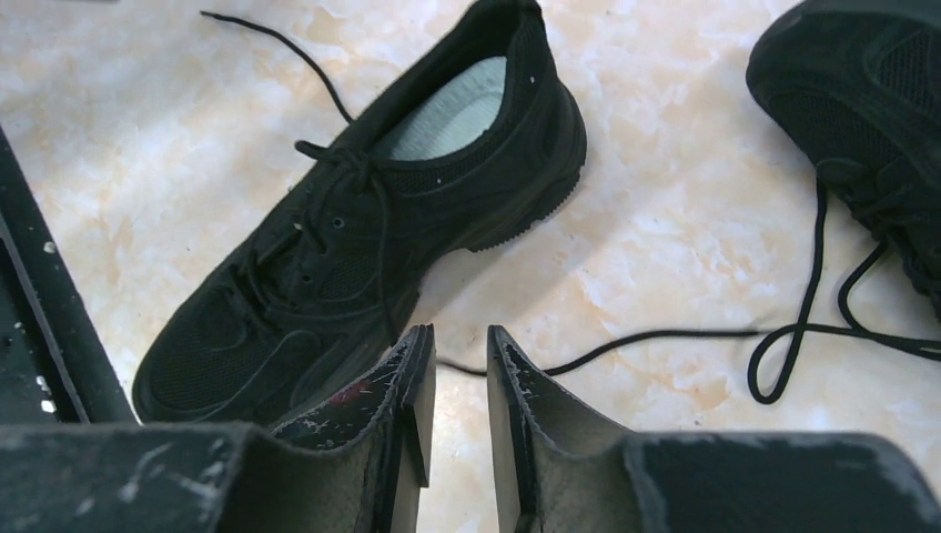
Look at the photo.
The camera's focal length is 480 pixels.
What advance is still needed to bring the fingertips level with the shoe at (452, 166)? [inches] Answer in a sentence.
That'd be 3.4 inches.
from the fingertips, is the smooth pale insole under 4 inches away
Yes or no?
No
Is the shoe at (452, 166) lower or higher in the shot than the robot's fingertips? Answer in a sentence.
In the shot, the shoe at (452, 166) appears higher than the robot's fingertips.
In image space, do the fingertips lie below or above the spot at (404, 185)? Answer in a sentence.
The fingertips appear below the spot at (404, 185) in the frame.
